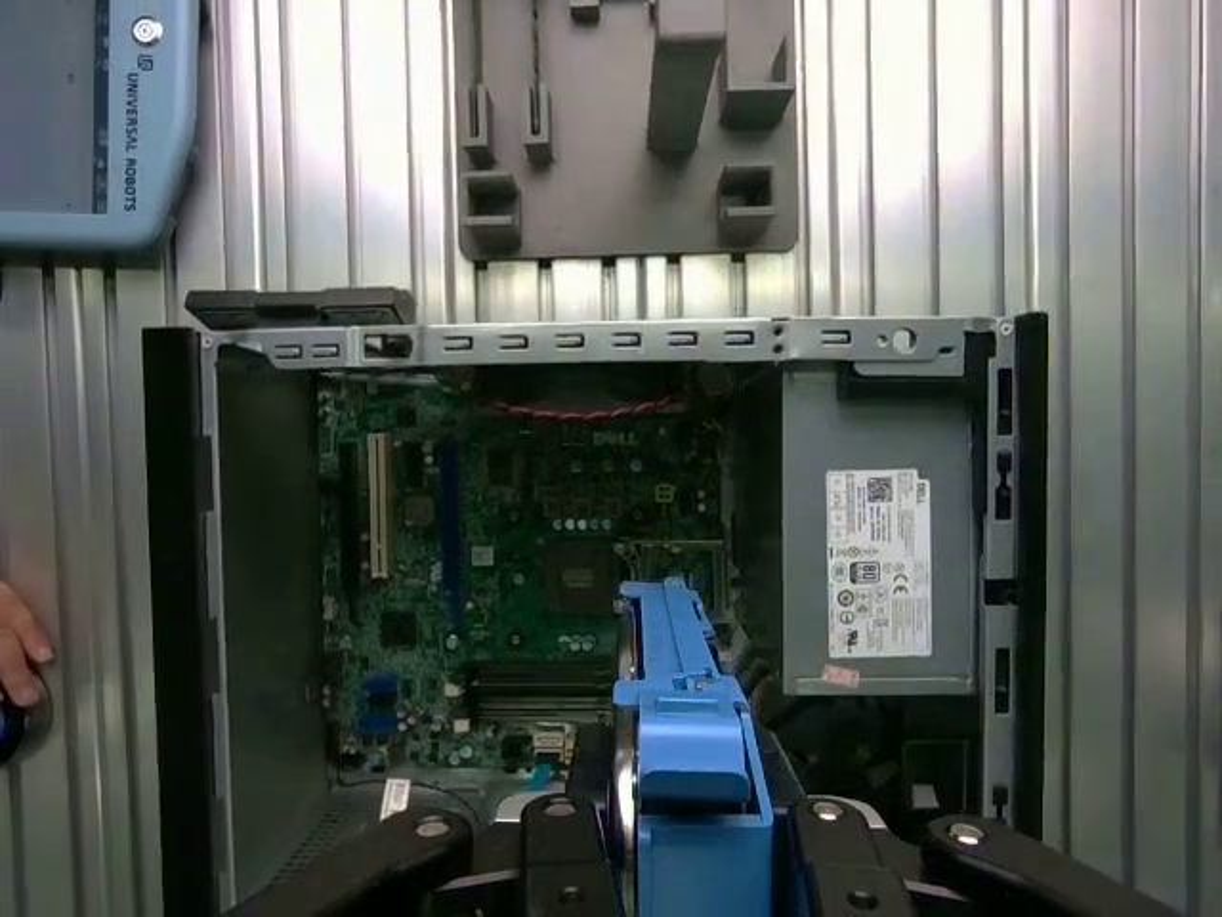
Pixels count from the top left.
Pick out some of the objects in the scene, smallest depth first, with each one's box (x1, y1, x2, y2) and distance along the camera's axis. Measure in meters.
black plastic part: [521, 795, 622, 917], 0.094 m
black plastic part: [790, 797, 918, 917], 0.095 m
black plastic part: [229, 808, 472, 917], 0.096 m
black plastic part: [922, 816, 1176, 917], 0.097 m
black plastic part: [1012, 313, 1048, 837], 0.292 m
black plastic part: [143, 329, 220, 917], 0.302 m
black plastic part: [185, 288, 416, 331], 0.318 m
black plastic part: [647, 0, 726, 157], 0.319 m
black plastic part: [718, 164, 777, 246], 0.418 m
black plastic part: [720, 40, 794, 132], 0.432 m
black plastic part: [525, 82, 554, 168], 0.436 m
black plastic part: [460, 172, 521, 254], 0.438 m
black plastic part: [460, 84, 496, 170], 0.440 m
green motherboard: [319, 374, 727, 772], 0.455 m
gray plastic holder: [451, 0, 800, 262], 0.455 m

